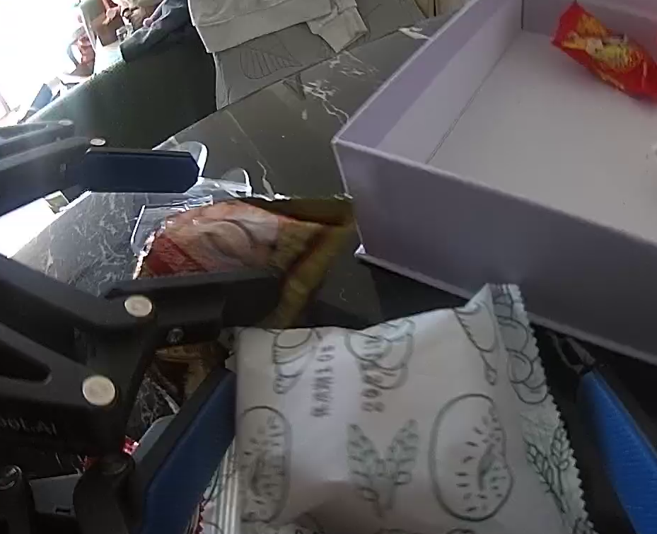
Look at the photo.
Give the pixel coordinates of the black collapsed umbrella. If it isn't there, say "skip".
skip

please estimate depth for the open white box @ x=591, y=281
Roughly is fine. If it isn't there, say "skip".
Around 0.10 m.

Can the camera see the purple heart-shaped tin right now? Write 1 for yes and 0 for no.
0

